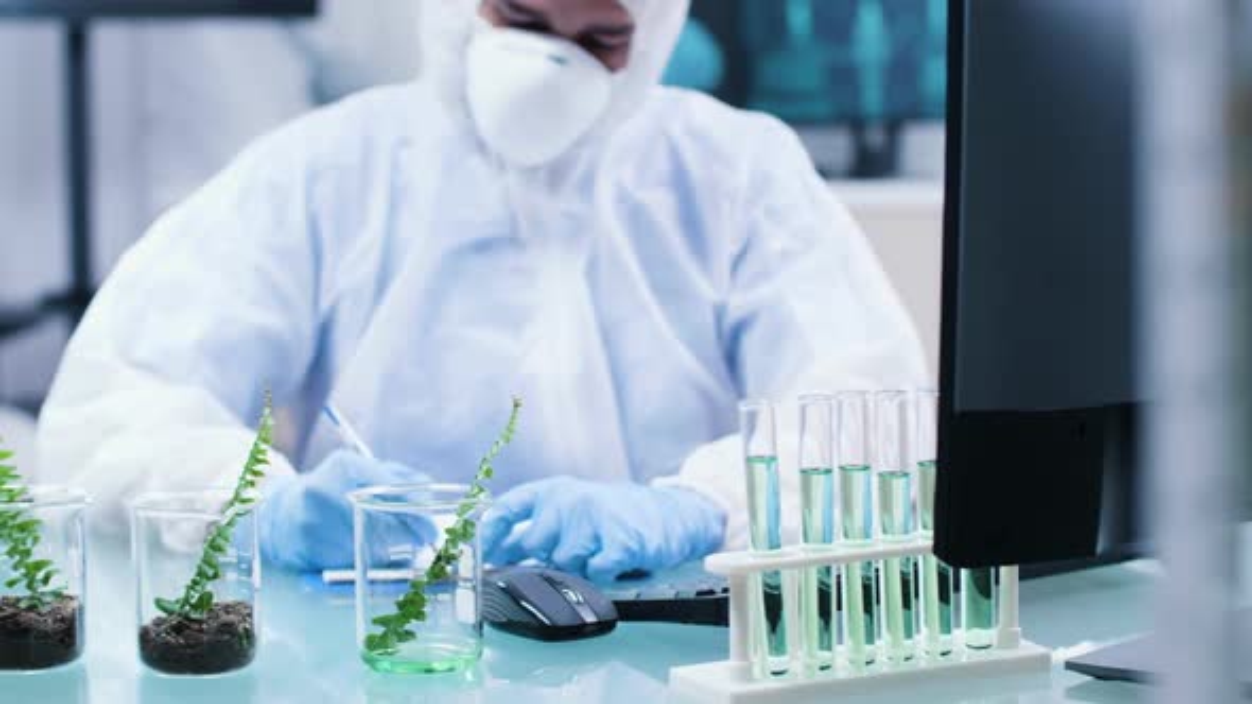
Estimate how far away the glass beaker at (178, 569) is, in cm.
169.2
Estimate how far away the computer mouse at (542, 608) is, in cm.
178.0
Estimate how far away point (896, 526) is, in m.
1.639
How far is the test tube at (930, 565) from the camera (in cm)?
165.8
